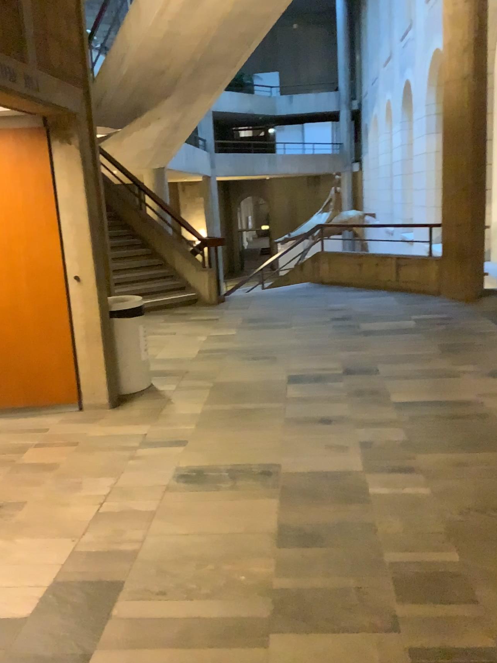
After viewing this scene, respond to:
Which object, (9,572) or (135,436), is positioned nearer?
(9,572)

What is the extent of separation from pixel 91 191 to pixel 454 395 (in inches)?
115

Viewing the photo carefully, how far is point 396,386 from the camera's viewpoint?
15.2 ft

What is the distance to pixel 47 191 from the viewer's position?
428 centimetres

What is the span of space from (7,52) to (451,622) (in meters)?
3.72

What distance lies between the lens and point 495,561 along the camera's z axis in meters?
2.47

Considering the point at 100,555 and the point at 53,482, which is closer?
the point at 100,555

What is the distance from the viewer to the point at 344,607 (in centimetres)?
227

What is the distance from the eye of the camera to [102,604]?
7.83ft

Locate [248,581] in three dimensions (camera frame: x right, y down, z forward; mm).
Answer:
(0, 982, 2467)

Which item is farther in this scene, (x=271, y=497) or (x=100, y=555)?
(x=271, y=497)

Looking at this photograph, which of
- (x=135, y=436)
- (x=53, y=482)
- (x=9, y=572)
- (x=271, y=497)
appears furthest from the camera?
(x=135, y=436)

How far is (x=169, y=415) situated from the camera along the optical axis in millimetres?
4340

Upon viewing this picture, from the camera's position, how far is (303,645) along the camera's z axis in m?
2.11

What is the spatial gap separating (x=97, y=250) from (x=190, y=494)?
2.05m

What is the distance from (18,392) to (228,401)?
1536 mm

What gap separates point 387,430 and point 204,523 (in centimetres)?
145

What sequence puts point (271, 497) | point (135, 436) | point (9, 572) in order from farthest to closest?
point (135, 436)
point (271, 497)
point (9, 572)

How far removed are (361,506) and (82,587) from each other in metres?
1.30

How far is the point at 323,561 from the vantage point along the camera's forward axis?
255 cm

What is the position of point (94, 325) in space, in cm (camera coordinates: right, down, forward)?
(-112, -4, 448)

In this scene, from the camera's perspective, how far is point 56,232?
4.34 m

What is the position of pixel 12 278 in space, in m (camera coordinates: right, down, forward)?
(-1.66, -0.37, 4.37)
